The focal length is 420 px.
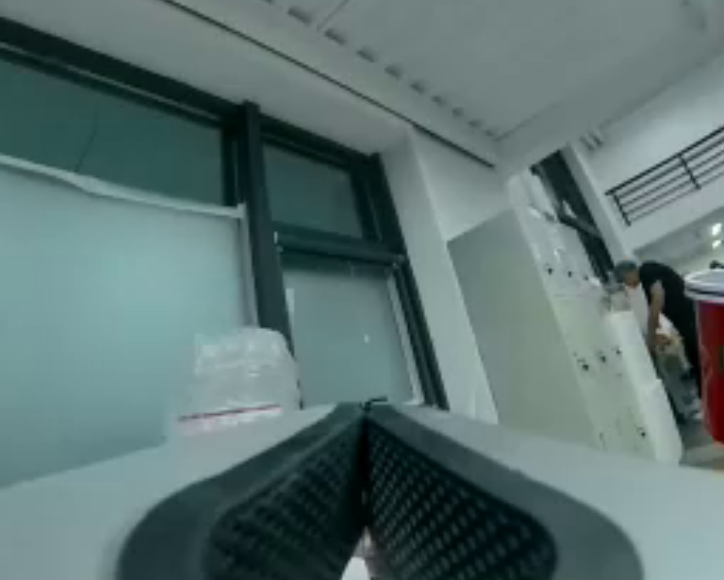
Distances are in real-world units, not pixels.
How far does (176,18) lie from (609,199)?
303.20 inches

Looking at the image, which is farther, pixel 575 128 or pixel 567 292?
pixel 575 128

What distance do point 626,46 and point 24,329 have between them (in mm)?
3409

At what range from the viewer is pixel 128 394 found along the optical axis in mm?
1195

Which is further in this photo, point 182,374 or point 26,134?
point 26,134

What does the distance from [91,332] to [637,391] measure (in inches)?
100.42

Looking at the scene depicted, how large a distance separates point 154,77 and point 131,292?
2.995 ft

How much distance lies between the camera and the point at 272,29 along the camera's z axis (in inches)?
62.66

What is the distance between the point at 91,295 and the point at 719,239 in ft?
31.356

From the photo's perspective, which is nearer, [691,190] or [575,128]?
[575,128]

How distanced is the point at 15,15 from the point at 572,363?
250.5cm

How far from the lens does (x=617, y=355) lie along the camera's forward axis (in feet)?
6.886

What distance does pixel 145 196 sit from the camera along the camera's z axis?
4.580 feet

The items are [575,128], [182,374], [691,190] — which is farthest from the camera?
[691,190]

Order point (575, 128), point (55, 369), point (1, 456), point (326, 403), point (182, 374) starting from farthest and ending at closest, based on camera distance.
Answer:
1. point (575, 128)
2. point (326, 403)
3. point (55, 369)
4. point (1, 456)
5. point (182, 374)

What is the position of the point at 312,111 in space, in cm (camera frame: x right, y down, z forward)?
(-24.4, -86.7, 195.2)

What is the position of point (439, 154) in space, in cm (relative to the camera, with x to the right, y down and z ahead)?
(48.3, -82.2, 249.8)

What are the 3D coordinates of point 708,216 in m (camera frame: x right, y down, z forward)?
(5.784, -0.981, 5.973)

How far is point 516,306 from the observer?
72.92 inches

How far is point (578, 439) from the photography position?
1642 millimetres

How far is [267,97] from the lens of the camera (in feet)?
5.883

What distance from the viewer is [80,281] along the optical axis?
117.2 centimetres

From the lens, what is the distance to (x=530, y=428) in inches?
70.36
